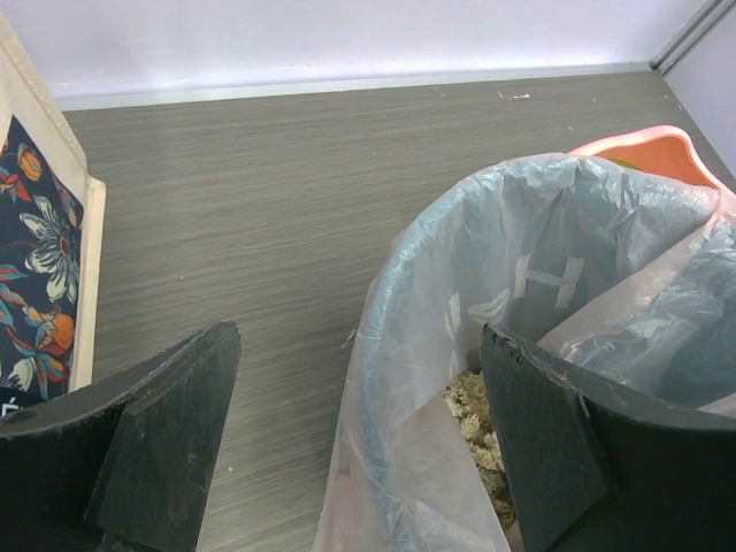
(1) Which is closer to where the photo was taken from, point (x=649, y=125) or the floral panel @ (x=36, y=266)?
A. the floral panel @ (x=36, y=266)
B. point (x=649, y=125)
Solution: A
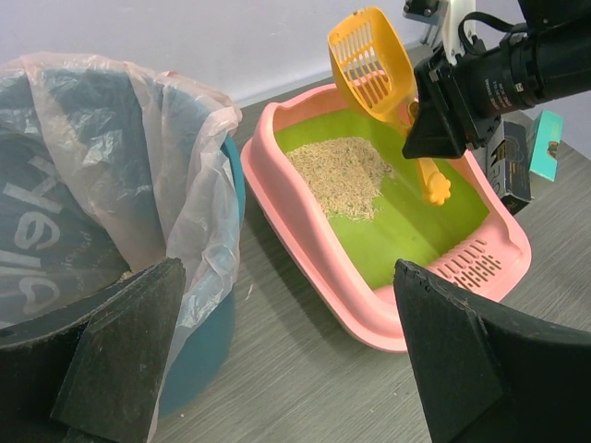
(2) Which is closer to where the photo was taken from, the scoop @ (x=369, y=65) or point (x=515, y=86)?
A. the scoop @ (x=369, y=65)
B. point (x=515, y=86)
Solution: B
